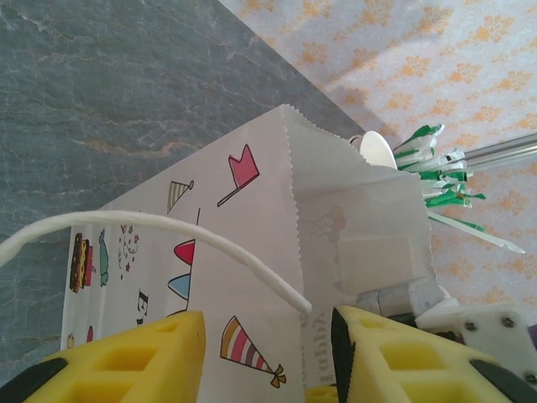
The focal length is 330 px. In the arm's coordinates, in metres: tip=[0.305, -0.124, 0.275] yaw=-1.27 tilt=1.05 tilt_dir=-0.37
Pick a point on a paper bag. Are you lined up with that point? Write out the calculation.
Paper bag: at (252, 193)
Going straight down, the gripper lands at: (36, 312)
Offset right in the picture ≈ 0.008 m
Offset up in the picture ≈ 0.045 m
Picture right, in the arm's axes = (cos(yaw), sin(yaw)) = (cos(-1.27), sin(-1.27)) = (0.296, -0.955)
Picture up, in the arm's axes = (-sin(yaw), cos(yaw)) = (0.955, 0.296)
Move = offset right × picture right + offset up × picture up = 0.008 × (0.296, -0.955) + 0.045 × (0.955, 0.296) = (0.045, 0.006) m
Target = tip + move = (0.305, -0.124) + (0.045, 0.006) = (0.350, -0.118) m
Distance to move = √(0.045² + 0.006²) = 0.045 m
Lined up (within 0.02 m)? 0.045 ≥ 0.02, so no
